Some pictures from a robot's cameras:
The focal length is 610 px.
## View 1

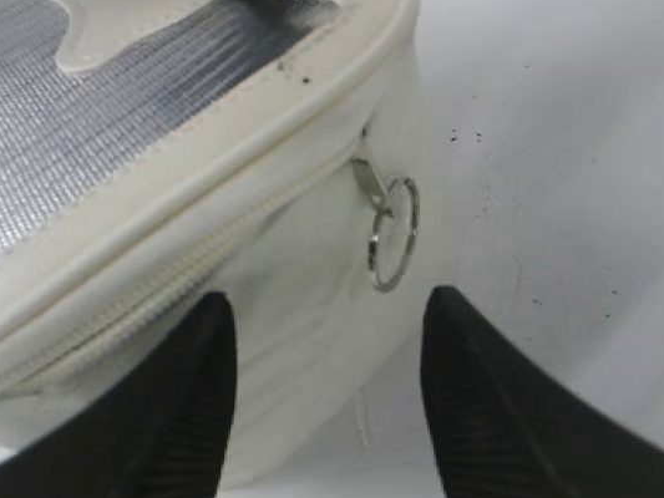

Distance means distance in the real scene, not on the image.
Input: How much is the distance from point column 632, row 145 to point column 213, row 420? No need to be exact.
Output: roughly 0.19 metres
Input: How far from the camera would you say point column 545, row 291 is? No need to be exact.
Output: roughly 0.21 metres
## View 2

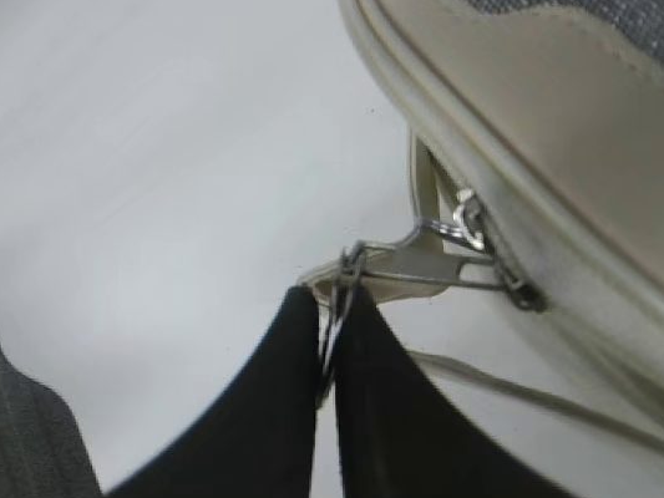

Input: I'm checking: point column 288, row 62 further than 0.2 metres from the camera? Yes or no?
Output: yes
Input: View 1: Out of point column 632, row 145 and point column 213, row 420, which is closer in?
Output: point column 213, row 420
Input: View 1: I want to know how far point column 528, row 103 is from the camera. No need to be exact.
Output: roughly 0.25 metres
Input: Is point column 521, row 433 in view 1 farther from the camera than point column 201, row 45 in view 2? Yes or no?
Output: no
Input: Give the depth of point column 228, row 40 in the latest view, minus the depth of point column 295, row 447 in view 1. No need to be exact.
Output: 0.10 metres
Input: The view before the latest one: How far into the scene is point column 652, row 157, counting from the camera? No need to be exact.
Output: roughly 0.22 metres
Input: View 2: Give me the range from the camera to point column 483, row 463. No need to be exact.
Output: roughly 0.07 metres
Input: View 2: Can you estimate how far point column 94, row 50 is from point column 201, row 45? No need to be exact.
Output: roughly 0.07 metres
